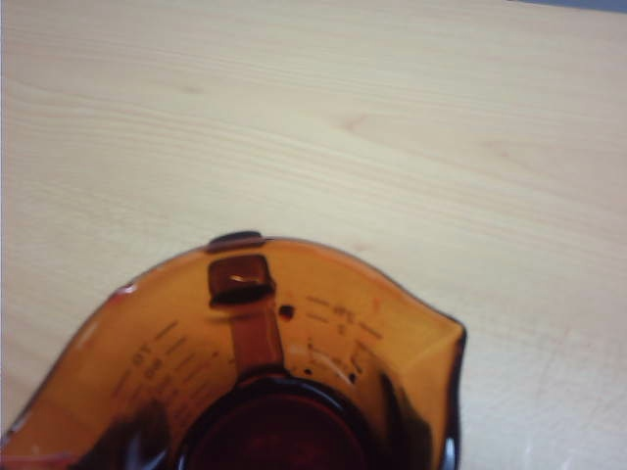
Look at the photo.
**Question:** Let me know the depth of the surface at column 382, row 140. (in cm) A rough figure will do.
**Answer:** 22 cm

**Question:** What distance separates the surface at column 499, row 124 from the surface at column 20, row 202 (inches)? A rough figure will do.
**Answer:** 9 in

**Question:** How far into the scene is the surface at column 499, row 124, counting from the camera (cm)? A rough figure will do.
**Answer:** 22 cm

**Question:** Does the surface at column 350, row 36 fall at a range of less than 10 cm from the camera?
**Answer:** no

